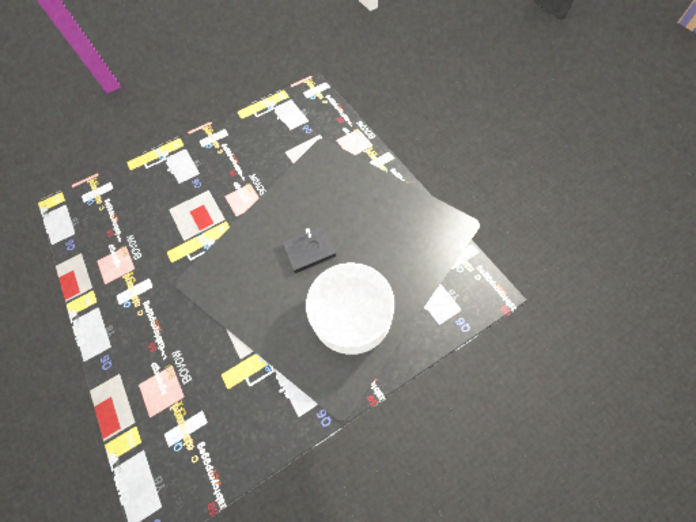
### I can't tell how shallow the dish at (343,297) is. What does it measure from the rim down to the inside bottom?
~0.057 meters.

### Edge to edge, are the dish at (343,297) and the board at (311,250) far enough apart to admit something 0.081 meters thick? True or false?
False.

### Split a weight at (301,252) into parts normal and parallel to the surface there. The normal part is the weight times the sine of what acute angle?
~89 deg.

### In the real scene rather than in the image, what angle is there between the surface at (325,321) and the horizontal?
~0 deg.

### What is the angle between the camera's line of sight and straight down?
~26 deg.

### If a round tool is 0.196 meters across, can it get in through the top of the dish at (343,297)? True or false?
False.

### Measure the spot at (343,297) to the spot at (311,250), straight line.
~0.108 meters.

